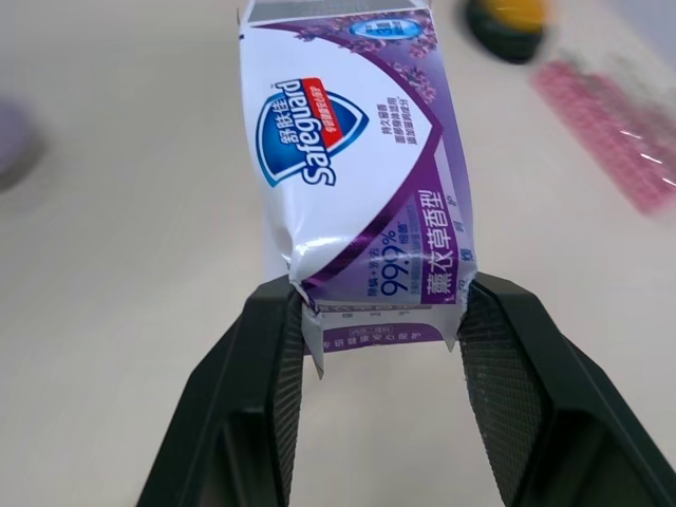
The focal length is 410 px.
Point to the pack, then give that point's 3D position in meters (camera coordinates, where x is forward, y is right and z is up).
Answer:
(355, 149), at (0.093, 0.003, 0.023)

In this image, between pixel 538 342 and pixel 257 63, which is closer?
pixel 538 342

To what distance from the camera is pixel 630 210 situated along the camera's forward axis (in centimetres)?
27.2

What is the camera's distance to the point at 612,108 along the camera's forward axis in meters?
0.321

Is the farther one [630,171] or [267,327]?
[630,171]

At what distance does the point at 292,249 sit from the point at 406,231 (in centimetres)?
2.3

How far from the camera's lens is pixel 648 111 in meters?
0.327

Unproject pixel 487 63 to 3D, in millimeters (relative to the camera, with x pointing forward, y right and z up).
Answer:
(320, 112, 146)

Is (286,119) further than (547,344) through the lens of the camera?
Yes

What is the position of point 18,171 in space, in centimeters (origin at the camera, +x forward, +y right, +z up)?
(19.1, -15.2, 3.8)

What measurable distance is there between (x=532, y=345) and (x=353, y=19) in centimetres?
10.2

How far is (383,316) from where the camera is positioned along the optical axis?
88mm

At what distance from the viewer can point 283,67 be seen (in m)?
0.108

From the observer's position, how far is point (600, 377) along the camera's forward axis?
63 mm

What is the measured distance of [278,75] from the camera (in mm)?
106

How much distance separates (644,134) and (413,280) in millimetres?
328

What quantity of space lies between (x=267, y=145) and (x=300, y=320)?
0.131ft

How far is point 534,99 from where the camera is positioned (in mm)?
309
